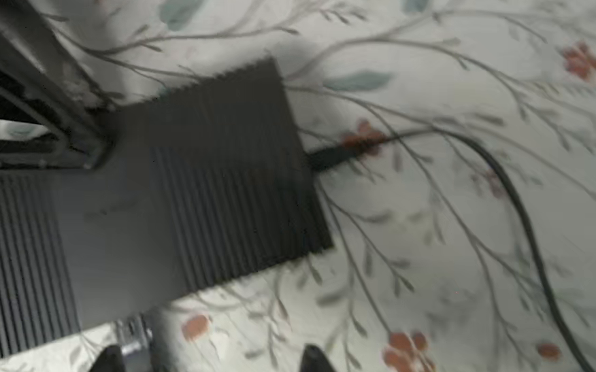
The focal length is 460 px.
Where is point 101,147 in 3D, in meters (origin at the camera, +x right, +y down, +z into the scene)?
(-0.067, -0.012, 0.145)

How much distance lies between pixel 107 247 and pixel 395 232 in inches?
4.24

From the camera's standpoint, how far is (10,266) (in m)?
0.145

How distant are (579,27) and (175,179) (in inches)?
6.67

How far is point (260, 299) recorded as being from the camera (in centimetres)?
18.4

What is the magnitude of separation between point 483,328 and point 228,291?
3.71 inches

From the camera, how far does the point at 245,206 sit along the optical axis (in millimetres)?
157

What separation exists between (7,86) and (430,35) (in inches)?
6.24

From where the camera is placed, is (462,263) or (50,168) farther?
(462,263)

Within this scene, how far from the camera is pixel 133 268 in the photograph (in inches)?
5.99

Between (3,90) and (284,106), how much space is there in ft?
0.292

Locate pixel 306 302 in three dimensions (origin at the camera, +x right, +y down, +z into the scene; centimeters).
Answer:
(0.1, 4.0, 18.6)

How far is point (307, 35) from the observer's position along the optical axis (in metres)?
0.187

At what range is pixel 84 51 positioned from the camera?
0.175m

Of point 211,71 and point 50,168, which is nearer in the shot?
point 50,168

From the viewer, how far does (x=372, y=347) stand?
0.189 m

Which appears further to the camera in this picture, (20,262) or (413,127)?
(413,127)

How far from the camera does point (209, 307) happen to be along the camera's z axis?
182 mm

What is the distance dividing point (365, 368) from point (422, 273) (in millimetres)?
39

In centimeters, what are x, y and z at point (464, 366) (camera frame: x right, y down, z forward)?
(5.7, 5.9, 19.3)

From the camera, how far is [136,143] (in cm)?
15.2
